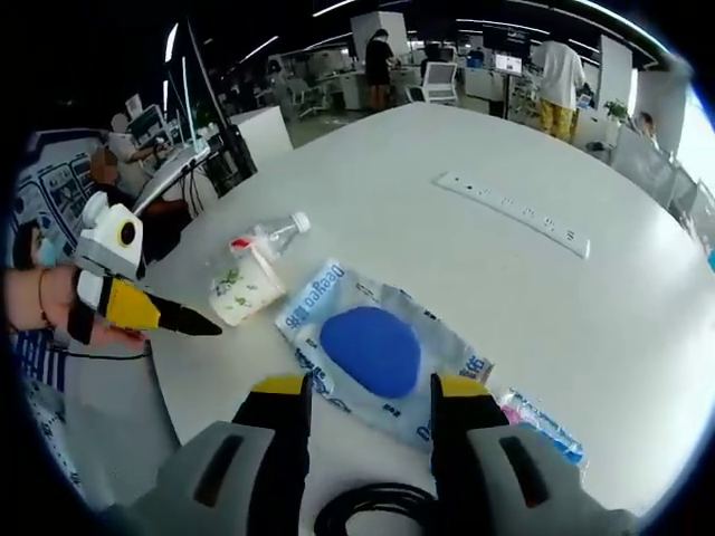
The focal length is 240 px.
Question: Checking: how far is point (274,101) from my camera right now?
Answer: As far as I can tell, point (274,101) is 372.5 centimeters from the camera.

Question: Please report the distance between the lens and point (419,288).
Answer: Seen from the camera, point (419,288) lies at a depth of 26.5 centimeters.

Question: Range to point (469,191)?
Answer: From the viewpoint of this photo, point (469,191) is 36.5 centimeters away.

